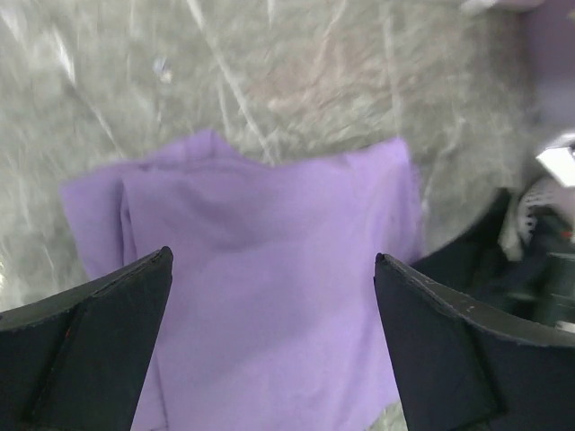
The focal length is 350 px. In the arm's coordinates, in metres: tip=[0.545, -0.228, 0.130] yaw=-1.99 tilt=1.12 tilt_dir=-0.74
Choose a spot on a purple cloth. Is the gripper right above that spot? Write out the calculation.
Purple cloth: at (270, 343)
Going straight down, the gripper lands at: (190, 261)
Error right in the picture ≈ 0.068 m
Error up in the picture ≈ -0.062 m
Picture right, in the arm's axes = (cos(yaw), sin(yaw)) = (cos(-1.99), sin(-1.99)) = (-0.407, -0.913)
Picture up, in the arm's axes = (-sin(yaw), cos(yaw)) = (0.913, -0.407)
Move = error right * picture right + error up * picture up = 0.068 * (-0.407, -0.913) + (-0.062) * (0.913, -0.407) = (-0.084, -0.037) m
Goal = tip + move = (0.545, -0.228) + (-0.084, -0.037) = (0.461, -0.265) m
Distance to move = sqrt((-0.084)^2 + (-0.037)^2) = 0.092 m
Lined up (within 0.02 m)? 0.092 >= 0.02, so no
